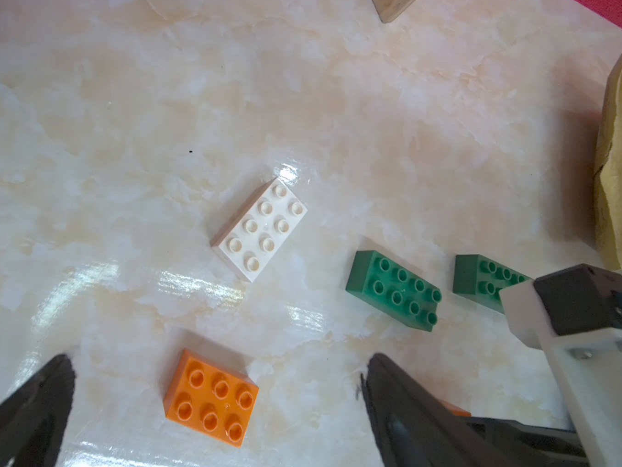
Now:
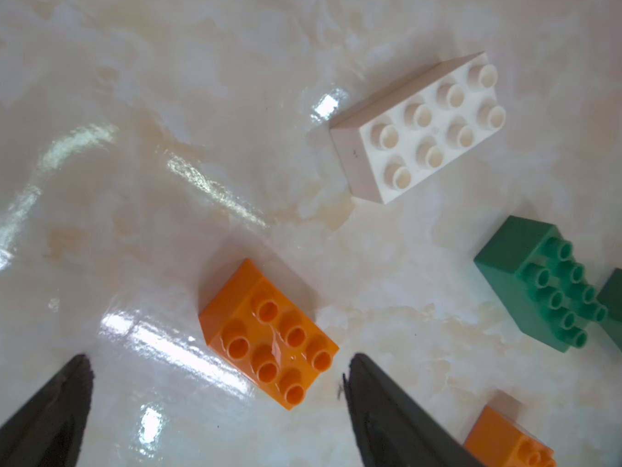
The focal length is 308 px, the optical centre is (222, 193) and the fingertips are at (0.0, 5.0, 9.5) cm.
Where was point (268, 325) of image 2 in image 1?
[201, 388]
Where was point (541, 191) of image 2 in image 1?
[371, 227]
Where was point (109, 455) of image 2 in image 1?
out of view
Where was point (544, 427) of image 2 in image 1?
[472, 396]
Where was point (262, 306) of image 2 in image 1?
[192, 376]
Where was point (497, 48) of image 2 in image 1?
[298, 160]
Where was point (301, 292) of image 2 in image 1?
[230, 358]
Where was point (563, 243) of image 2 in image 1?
[381, 260]
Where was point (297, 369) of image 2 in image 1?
[234, 413]
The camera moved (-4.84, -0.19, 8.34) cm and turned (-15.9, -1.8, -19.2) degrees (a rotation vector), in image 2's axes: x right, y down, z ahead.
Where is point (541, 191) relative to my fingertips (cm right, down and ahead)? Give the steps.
Same point in image 1: (371, 227)
Lens distortion: small
With the camera's turn undone = (371, 227) rotated by (15.9, 1.8, 19.2) degrees = (375, 192)
Disparity in x = 375 - 541 = -166 px
Pixels from centre = 375 - 222 = 153 px
Depth = (focal length × move right - pixels from centre × move ahead) / disparity = (308 × (-4.84) - 153 × 8.34) / (-166) = (-1490.72 - 1276.02) / (-166) = -2766.74 / (-166) = 16.7 cm
Right of the camera = (x - centre x) × depth / focal length = (541 - 222) × 16.7 / 308 = 17.3 cm
Down from the camera = (y - centre y) × depth / focal length = (191 - 193) × 16.7 / 308 = -0.1 cm
From the fingertips = (right, down, depth) - fingertips = (17.3, -0.1, 16.7) - (0.0, 5.0, 9.5) = (17.3, -5.1, 7.2) cm
Between the fingers? no
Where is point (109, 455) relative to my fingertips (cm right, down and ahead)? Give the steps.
Same point in image 1: out of view, so can't triangulate
Estimated depth ≈ 13.0 cm
Right of the camera ≈ -4.8 cm
Down from the camera ≈ 10.3 cm
From the fingertips = (right, down, depth) - fingertips = (-4.8, 10.3, 13.0) - (0.0, 5.0, 9.5) = (-4.8, 5.3, 3.5) cm
Between the fingers? no
